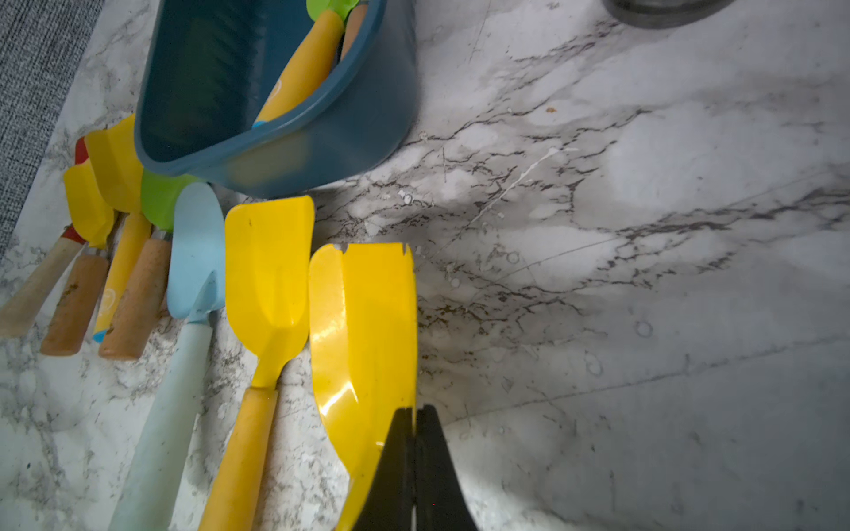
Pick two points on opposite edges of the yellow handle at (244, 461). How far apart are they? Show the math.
Real size: about 2.0 cm
Edge pixels: (224, 456), (263, 467)
Size in pixels = sqrt((263 - 224)^2 + (467 - 456)^2) = 41 px
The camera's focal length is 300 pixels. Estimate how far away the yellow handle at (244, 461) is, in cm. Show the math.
Depth = focal length * real size / size in pixels = 300 * 2.0 / 41 = 14.6 cm
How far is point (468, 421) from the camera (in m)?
0.130
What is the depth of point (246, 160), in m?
0.145
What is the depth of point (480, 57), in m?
0.169
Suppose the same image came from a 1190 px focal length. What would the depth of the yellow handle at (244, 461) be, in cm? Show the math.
Depth = focal length * real size / size in pixels = 1190 * 2.0 / 41 = 58.0 cm
